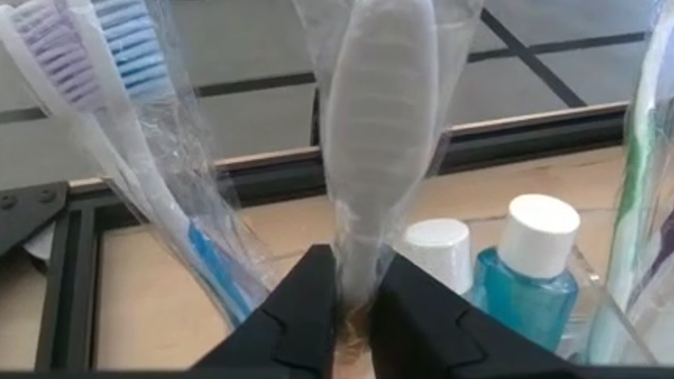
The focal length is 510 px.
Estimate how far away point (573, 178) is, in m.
0.323
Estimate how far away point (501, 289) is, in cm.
17.3
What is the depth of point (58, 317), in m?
0.226
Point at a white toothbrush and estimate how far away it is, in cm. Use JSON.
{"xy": [384, 86], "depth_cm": 7.5}
